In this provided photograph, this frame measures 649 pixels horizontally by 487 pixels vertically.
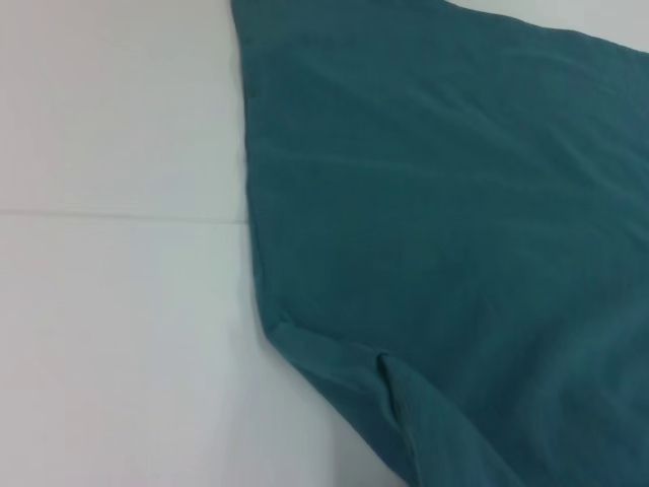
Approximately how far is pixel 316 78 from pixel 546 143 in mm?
165

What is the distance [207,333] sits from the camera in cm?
25.8

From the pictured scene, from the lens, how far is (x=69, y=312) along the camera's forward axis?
0.248 meters

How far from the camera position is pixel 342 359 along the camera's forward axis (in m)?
0.258

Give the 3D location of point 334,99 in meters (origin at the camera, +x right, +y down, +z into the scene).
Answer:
(0.011, -0.096, 0.401)

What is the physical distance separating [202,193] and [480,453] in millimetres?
178

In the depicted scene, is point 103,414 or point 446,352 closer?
point 103,414

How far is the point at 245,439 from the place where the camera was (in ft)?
0.756

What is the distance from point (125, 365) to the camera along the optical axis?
0.783 feet

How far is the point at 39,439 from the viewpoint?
0.696 ft

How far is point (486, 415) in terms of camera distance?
0.262 meters

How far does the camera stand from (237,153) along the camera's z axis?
34.3 cm

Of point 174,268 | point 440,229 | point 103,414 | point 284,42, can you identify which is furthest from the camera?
point 284,42

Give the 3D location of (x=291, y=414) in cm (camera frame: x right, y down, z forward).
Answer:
(-1.0, 6.5, 24.2)

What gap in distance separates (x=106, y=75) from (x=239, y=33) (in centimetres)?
10.8

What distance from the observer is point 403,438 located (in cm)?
24.2

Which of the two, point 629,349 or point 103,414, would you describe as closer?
point 103,414

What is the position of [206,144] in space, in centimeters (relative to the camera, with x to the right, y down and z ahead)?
(-6.1, -5.6, 34.1)

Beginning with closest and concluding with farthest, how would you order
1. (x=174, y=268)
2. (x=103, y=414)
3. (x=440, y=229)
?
(x=103, y=414)
(x=174, y=268)
(x=440, y=229)

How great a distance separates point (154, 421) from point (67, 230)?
0.100 meters

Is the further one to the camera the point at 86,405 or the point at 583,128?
the point at 583,128

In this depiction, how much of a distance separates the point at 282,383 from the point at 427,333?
75 mm

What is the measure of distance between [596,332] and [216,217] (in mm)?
199
